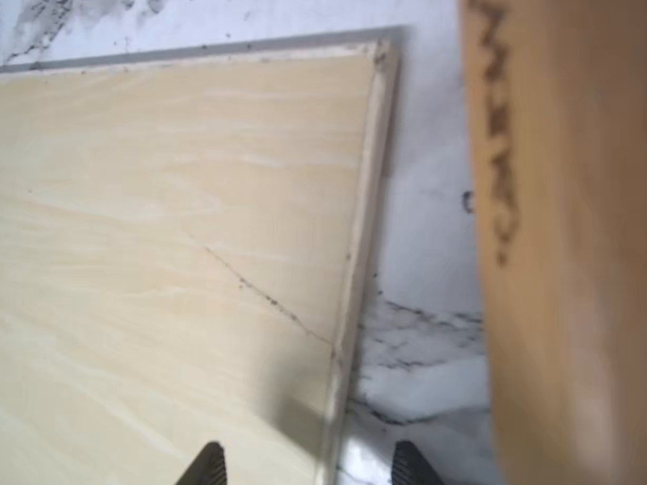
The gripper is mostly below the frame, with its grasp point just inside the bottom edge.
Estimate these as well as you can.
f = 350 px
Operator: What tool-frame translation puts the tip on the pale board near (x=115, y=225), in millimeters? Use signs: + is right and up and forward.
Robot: (-76, +41, +65)
